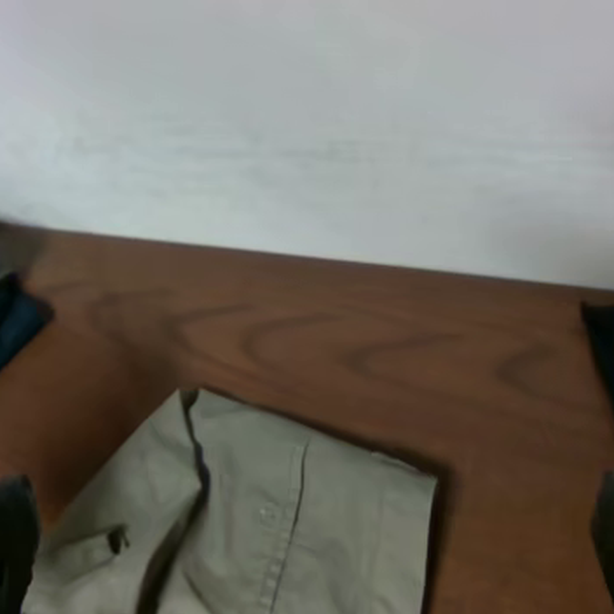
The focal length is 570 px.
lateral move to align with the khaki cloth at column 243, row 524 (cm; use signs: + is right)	-6
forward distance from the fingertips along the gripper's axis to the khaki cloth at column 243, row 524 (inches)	11
